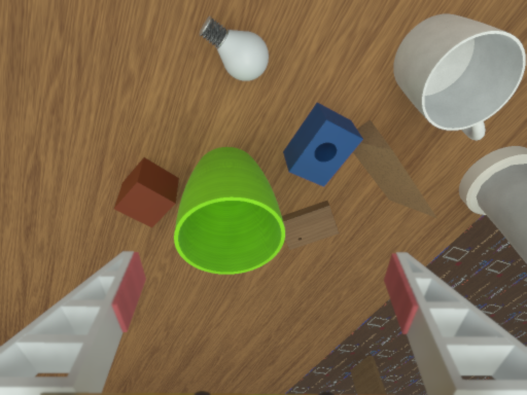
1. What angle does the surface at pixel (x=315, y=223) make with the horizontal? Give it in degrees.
0°
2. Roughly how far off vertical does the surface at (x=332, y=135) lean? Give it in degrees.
90°
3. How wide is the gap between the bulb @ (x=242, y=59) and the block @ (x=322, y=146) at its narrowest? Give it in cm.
7 cm
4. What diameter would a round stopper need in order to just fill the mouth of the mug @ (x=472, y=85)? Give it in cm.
7 cm
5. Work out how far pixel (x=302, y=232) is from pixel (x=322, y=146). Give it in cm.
12 cm
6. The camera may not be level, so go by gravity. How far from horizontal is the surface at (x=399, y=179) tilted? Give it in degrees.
60°
